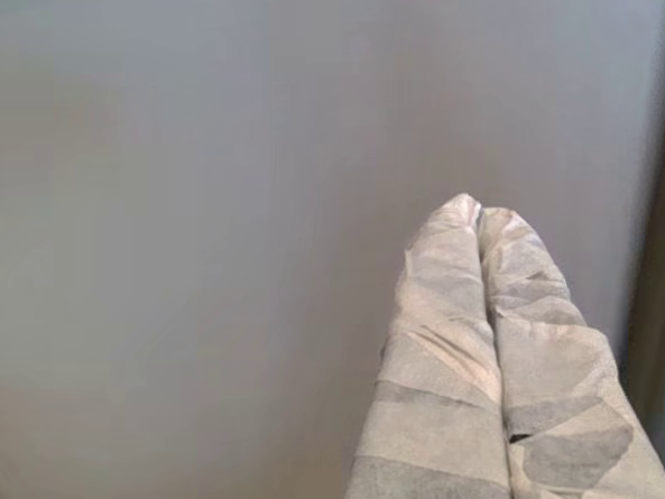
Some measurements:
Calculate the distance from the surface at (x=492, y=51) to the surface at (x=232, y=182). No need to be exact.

about 17 centimetres

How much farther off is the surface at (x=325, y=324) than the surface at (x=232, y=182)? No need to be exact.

about 9 centimetres

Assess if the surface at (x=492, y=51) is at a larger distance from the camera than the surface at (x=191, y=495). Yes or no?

no

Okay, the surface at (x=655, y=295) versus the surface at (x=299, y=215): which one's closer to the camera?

the surface at (x=299, y=215)

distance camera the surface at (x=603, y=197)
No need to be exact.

about 57 centimetres

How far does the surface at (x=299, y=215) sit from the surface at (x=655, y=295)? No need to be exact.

about 42 centimetres

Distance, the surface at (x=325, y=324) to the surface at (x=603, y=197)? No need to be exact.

about 25 centimetres

